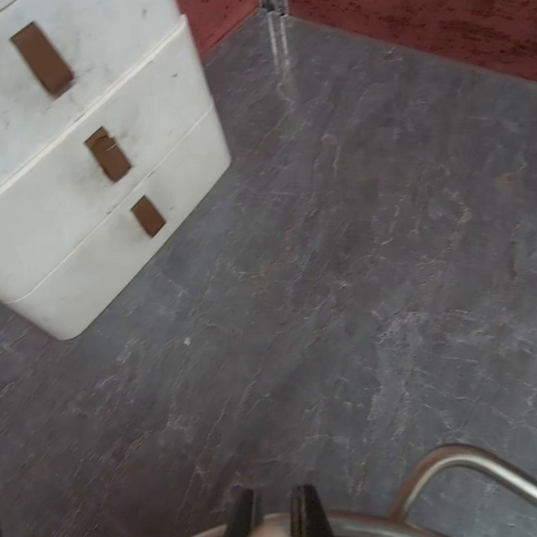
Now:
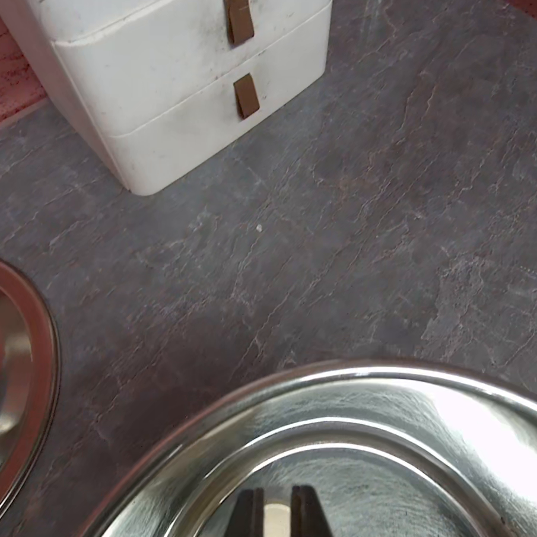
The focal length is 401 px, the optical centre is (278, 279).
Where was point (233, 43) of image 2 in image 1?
[114, 178]
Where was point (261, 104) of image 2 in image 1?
[168, 216]
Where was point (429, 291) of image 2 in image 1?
[368, 364]
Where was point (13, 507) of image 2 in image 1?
out of view
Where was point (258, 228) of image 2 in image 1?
[186, 341]
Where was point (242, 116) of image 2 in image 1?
[150, 233]
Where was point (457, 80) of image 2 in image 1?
[358, 134]
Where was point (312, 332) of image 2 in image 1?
[255, 444]
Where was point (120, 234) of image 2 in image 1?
[51, 386]
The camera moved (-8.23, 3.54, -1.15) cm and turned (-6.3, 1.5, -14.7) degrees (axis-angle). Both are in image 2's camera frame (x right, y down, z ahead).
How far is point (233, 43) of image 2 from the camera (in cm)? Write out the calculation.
In image 1: (114, 178)
Lens distortion: small, but non-square pixels can throw off triangulation
Depth by eye ~ 34.3 cm
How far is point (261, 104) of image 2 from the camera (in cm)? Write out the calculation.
In image 1: (168, 216)
Lens distortion: small, but non-square pixels can throw off triangulation
Depth by eye ~ 42.1 cm
